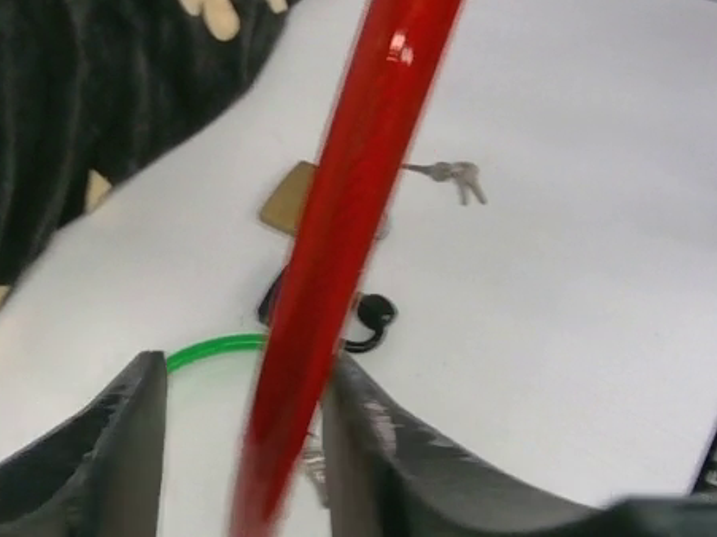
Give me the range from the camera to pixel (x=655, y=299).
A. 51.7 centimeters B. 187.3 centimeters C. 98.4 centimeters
A.

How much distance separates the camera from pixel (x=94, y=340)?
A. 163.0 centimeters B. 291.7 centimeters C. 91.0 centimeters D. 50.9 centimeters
D.

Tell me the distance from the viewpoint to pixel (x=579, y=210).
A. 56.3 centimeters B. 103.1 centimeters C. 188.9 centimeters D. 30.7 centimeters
A.

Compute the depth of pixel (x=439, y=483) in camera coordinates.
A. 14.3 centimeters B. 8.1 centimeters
B.

